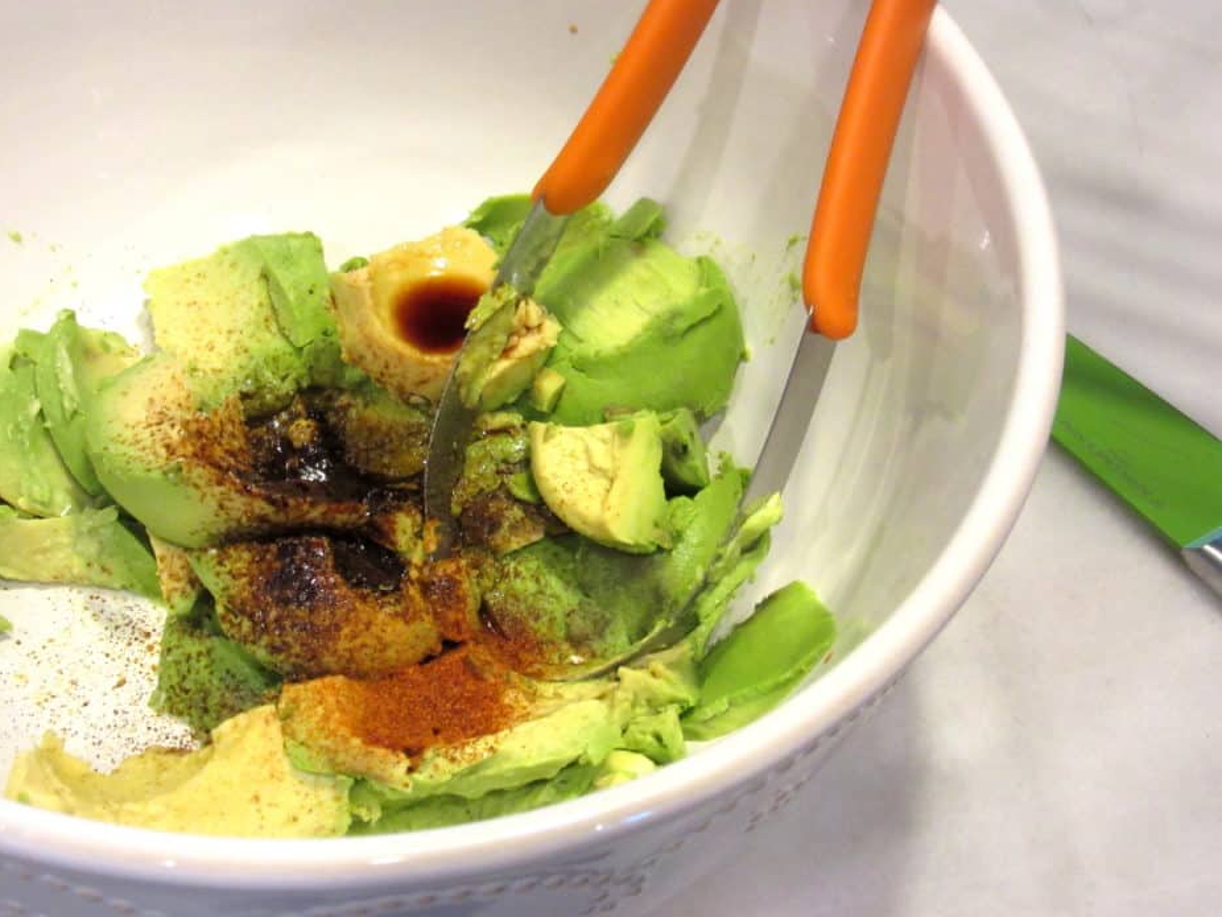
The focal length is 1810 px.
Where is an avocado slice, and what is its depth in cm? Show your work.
Location: (211, 462)
Endpoints: (87, 418), (368, 516)
Span in the image = √((368 - 87)² + (516 - 418)²) = 298 px
Actual span ≈ 6.1 cm
Distance from the camera = focal length × actual span / span in the image = 1810 × 6.1 / 298 = 37.1 cm
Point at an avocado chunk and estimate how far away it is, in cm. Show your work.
Location: (474, 735)
Endpoints: (290, 755), (693, 698)
Span in the image = √((693 - 290)² + (755 - 698)²) = 407 px
Actual span ≈ 7.4 cm
Distance from the camera = focal length × actual span / span in the image = 1810 × 7.4 / 407 = 32.9 cm
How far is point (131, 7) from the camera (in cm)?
41.3
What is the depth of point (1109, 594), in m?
0.41
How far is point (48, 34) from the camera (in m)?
0.41
